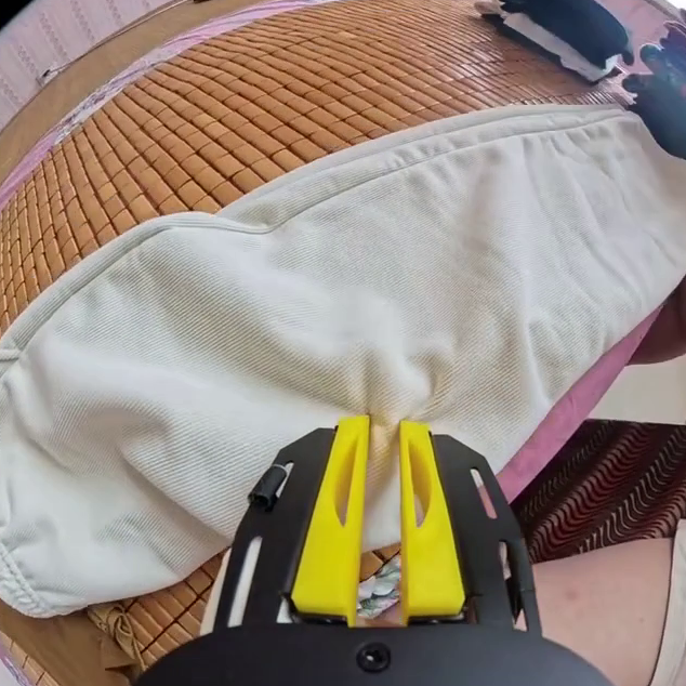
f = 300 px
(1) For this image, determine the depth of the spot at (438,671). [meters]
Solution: 0.029 m.
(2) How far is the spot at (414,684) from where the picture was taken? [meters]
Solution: 0.027 m.
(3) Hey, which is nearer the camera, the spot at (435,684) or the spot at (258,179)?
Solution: The spot at (435,684).
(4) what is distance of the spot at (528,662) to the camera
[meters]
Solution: 0.026 m.
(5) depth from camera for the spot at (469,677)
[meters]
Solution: 0.026 m.
